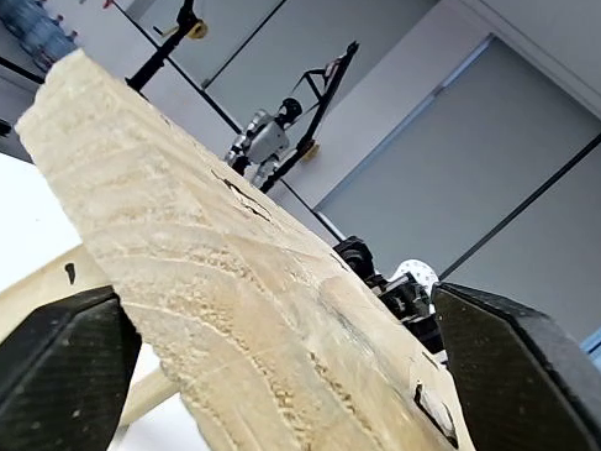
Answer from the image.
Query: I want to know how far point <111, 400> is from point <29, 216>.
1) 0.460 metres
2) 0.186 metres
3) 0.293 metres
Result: 1
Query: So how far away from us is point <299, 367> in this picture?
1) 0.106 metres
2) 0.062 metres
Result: 2
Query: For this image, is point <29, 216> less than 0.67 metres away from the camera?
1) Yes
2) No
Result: 1
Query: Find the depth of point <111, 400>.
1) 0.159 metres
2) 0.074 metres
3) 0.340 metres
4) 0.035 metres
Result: 2
